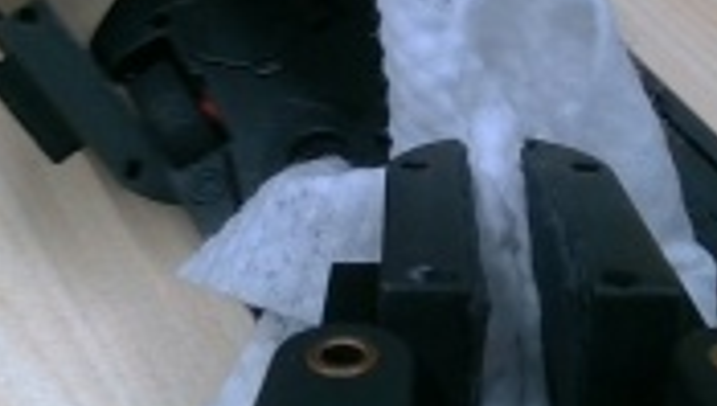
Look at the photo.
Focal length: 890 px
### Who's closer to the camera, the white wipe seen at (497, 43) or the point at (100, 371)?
The white wipe seen at (497, 43)

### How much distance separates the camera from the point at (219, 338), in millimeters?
149 mm

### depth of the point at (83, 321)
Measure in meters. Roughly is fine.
0.15 m

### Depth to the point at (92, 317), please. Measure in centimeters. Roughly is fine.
15 cm

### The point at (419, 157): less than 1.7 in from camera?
No

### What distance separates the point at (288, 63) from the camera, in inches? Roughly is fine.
6 in

